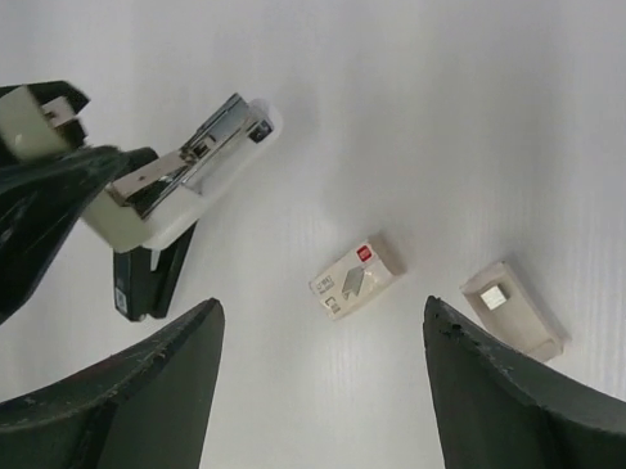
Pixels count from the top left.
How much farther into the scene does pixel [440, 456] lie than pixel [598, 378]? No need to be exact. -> 2 inches.
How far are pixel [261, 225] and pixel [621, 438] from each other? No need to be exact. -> 13 inches.
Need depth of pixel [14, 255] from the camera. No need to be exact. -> 8 inches.
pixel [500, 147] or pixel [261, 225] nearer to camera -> Pixel [500, 147].
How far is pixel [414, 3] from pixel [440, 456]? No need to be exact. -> 11 inches.
